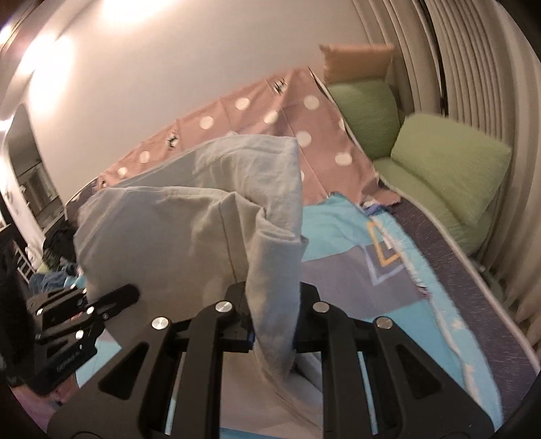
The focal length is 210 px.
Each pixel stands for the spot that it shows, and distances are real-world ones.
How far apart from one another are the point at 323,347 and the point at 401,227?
0.482m

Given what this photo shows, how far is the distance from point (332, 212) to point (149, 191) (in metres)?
0.482

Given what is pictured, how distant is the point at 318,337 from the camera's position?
64mm

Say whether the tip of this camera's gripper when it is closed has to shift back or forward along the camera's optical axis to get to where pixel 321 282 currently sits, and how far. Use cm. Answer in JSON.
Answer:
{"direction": "forward", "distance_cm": 23.3}

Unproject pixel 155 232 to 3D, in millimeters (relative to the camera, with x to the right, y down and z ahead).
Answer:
(-78, 12, 125)

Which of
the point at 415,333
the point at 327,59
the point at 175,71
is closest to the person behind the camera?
the point at 415,333

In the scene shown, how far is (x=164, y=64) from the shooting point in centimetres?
82.9

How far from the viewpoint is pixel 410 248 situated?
0.376 m

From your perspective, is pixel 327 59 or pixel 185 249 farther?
pixel 327 59

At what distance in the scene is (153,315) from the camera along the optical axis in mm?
127

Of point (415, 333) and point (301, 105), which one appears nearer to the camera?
point (415, 333)

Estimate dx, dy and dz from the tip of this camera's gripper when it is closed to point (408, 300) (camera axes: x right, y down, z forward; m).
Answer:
(0.239, 0.113, 0.152)

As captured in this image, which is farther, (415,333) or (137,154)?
(137,154)

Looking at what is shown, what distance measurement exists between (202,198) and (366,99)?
0.995 meters

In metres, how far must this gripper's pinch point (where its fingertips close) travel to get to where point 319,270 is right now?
0.284

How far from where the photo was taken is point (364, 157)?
745mm

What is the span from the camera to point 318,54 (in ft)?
2.789

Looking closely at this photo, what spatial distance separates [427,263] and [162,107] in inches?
51.44

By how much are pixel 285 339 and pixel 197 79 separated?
1192mm

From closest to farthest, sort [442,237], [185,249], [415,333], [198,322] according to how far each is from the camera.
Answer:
[198,322] < [185,249] < [415,333] < [442,237]

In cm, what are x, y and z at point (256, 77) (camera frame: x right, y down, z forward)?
(-7.5, -70.7, 90.3)

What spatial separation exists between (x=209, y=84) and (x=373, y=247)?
1.055m

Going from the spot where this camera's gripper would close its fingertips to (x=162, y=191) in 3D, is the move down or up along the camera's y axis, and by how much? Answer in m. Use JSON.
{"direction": "up", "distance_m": 0.052}

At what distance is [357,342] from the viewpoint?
0.061 m

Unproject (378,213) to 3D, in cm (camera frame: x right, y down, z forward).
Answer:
(27.7, -0.3, 48.6)

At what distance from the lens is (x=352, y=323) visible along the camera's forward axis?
0.216 ft

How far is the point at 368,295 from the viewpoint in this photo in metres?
0.311
